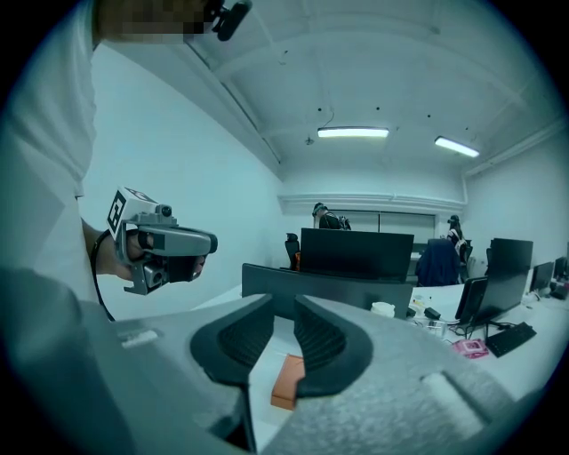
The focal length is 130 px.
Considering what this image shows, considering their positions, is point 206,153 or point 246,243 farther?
point 246,243

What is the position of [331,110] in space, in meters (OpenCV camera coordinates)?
(0.817, -2.109, 1.895)

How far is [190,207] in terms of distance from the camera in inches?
47.01

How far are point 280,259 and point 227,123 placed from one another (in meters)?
3.234

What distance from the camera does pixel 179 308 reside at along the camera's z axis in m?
0.982

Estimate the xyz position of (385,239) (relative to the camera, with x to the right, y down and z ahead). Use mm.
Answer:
(522, 63, 608)

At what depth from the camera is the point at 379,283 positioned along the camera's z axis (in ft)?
1.593

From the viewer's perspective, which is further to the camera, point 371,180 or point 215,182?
point 371,180

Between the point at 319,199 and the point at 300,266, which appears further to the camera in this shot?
the point at 319,199

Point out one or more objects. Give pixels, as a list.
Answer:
- box [286, 382]

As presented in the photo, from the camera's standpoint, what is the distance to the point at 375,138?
236.6 cm

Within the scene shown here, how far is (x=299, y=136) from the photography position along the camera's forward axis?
2.791 meters

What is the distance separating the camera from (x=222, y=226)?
1.648 meters

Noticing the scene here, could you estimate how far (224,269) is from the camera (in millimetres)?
1655

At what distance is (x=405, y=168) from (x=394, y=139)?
0.940 m

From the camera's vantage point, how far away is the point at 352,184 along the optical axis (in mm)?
3082

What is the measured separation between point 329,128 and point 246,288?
2.530 m

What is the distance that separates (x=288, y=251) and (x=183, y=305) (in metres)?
1.867
